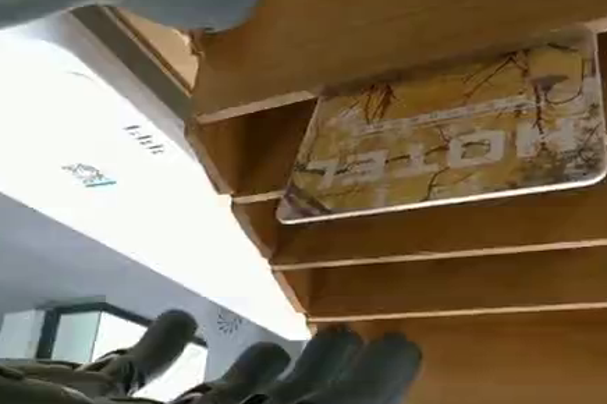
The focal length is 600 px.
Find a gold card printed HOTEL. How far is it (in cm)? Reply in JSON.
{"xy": [447, 130], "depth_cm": 10.7}
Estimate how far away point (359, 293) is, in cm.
18.9
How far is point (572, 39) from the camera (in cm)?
10.8
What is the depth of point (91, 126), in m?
0.259
